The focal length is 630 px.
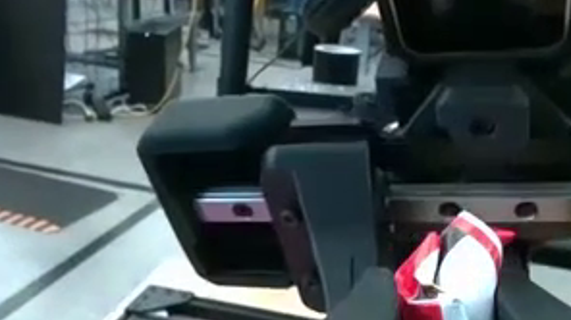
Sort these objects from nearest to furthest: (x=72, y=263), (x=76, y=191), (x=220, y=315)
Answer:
(x=220, y=315) → (x=72, y=263) → (x=76, y=191)

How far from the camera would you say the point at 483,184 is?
16.4 centimetres

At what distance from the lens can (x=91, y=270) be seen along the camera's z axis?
255.0cm

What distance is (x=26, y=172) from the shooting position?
3.480 meters

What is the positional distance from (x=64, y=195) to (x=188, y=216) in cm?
322.1

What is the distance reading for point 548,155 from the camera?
0.507 feet

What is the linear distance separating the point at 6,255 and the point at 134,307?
209.9cm

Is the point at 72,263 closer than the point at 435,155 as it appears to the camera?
No

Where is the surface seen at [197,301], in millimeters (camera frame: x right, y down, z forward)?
(-104, 174, 783)

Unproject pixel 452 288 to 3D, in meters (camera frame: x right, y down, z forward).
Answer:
(0.025, 0.019, 0.090)

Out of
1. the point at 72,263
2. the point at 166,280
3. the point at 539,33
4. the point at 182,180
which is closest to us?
the point at 539,33

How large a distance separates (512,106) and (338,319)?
91mm

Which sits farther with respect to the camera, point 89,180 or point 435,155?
point 89,180

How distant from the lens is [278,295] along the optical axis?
32.41 inches

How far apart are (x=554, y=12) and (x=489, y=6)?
16mm

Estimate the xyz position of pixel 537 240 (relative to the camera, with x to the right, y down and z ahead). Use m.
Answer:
(0.069, 0.022, 0.162)

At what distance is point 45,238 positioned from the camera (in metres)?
2.803

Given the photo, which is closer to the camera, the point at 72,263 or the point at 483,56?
the point at 483,56

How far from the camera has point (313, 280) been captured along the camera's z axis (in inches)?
6.68

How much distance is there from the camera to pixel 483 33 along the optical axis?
6.12 inches

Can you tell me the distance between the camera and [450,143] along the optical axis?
6.34 inches

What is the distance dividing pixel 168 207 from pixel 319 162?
5.5 cm
